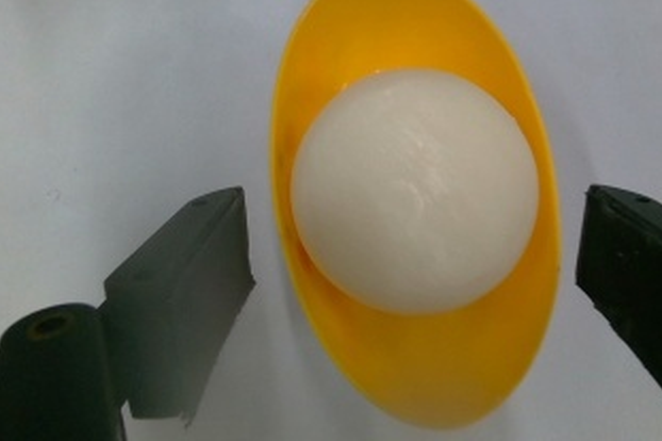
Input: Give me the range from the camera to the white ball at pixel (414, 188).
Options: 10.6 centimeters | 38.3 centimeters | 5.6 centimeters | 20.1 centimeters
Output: 10.6 centimeters
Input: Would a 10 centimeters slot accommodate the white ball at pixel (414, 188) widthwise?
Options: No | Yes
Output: Yes
